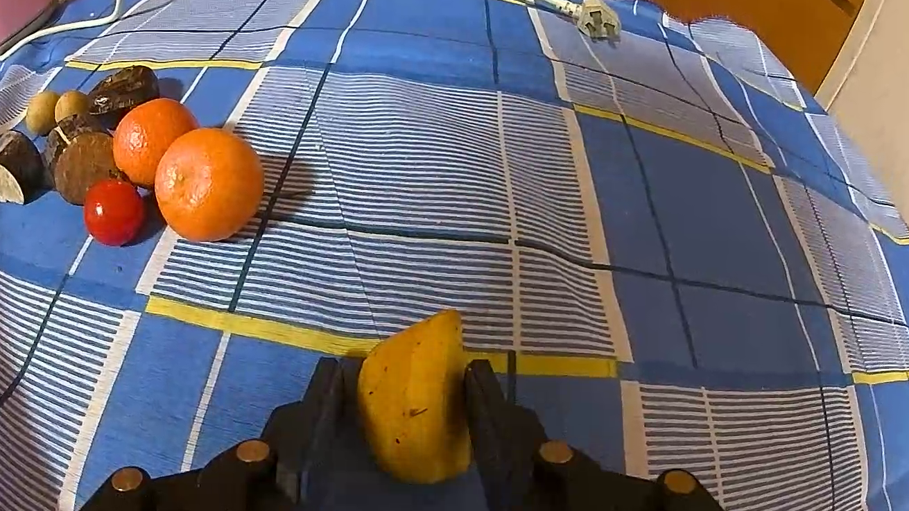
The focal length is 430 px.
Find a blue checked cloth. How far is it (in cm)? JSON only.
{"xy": [687, 272], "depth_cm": 16.1}
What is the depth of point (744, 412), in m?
0.12
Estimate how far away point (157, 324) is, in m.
0.13
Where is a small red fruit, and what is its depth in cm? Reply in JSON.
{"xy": [113, 203], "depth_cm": 13.4}
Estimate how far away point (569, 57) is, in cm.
25.6
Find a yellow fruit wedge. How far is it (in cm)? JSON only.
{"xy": [410, 381], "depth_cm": 10.2}
